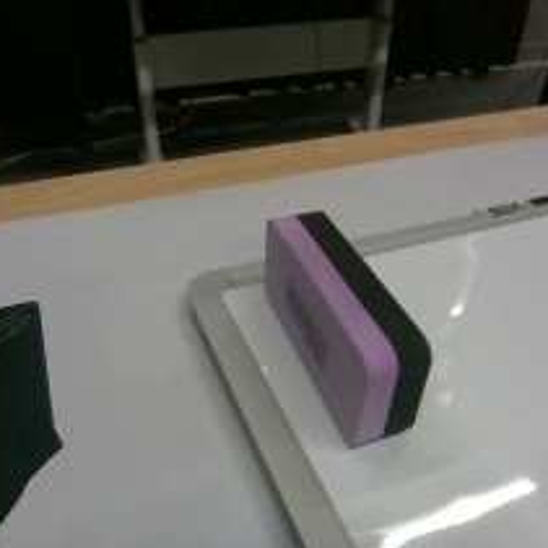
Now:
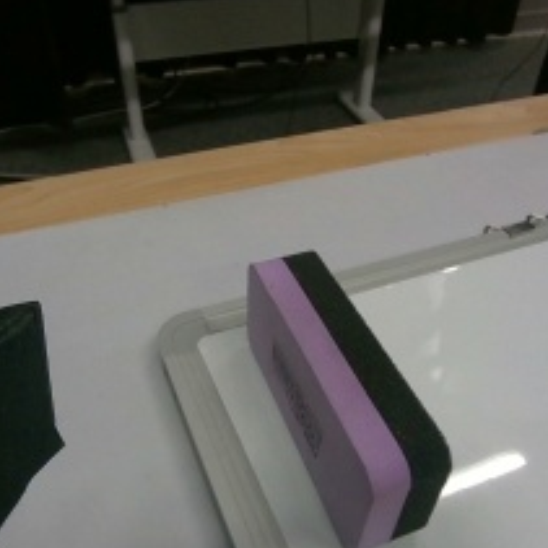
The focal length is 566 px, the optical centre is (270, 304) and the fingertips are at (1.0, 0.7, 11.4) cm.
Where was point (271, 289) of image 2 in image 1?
[286, 236]
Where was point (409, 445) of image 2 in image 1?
[398, 344]
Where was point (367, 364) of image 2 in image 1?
[365, 288]
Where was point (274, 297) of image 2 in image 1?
[288, 242]
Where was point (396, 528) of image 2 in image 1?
[388, 419]
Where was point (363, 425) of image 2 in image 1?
[361, 328]
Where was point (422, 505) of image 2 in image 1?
[409, 395]
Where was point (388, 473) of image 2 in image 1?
[380, 360]
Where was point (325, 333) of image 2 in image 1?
[331, 268]
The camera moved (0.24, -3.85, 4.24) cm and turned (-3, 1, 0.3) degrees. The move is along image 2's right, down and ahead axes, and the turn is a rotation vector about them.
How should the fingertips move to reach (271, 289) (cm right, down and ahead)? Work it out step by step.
In image 1: (286, 236)
Lens distortion: small
With the camera's turn undone = (286, 236) rotated by (3, -1, -0.3) degrees = (276, 206)
Parallax in y = 206 − 289 = -83 px
Pixels from centre = 206 − 304 = -98 px
Depth = (focal length × move down − pixels from centre × move ahead) / parallax = (566 × (-3.85) − (-98) × 4.24) / (-83) = (-2179.1 − (-415.52)) / (-83) = -1763.58 / (-83) = 21.2 cm
Right of the camera = (x − centre x) × depth / focal length = (271 − 270) × 21.2 / 566 = 0.0 cm
Down from the camera = (y − centre y) × depth / focal length = (289 − 304) × 21.2 / 566 = -0.6 cm
Offset = (right, down, depth) − fingertips = (0.0, -0.6, 21.2) − (1.0, 0.7, 11.4) = (-1.0, -1.3, 9.8) cm
Would the fingertips close on that exact spot? no
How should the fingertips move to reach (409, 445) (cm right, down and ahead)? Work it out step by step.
In image 1: (398, 344)
Lens distortion: small
With the camera's turn undone = (398, 344) rotated by (3, -1, -0.3) degrees = (388, 314)
Parallax in y = 314 − 445 = -131 px
Pixels from centre = 314 − 304 = 10 px
Depth = (focal length × move down − pixels from centre × move ahead) / parallax = (566 × (-3.85) − 10 × 4.24) / (-131) = (-2179.1 − 42.4) / (-131) = -2221.5 / (-131) = 17.0 cm
Right of the camera = (x − centre x) × depth / focal length = (409 − 270) × 17.0 / 566 = 4.2 cm
Down from the camera = (y − centre y) × depth / focal length = (445 − 304) × 17.0 / 566 = 4.2 cm
Offset = (right, down, depth) − fingertips = (4.2, 4.2, 17.0) − (1.0, 0.7, 11.4) = (3.2, 3.5, 5.6) cm
Would the fingertips close on that exact spot? no
